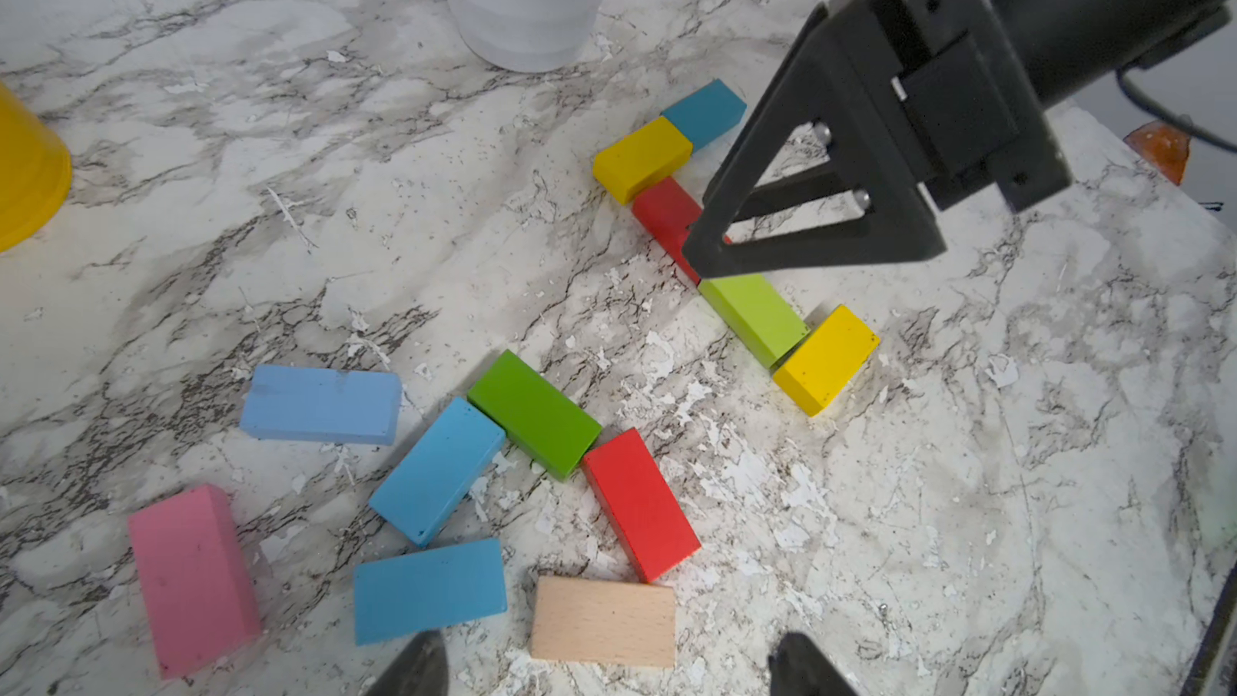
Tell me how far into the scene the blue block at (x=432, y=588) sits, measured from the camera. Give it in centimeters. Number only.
20.9
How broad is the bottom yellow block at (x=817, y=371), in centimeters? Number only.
3.1
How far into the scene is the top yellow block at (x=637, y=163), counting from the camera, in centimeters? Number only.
31.6
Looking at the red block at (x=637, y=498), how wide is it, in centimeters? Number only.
3.1
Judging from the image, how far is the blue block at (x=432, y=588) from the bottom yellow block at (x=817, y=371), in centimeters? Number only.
21.3
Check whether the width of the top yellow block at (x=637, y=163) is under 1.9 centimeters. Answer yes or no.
no
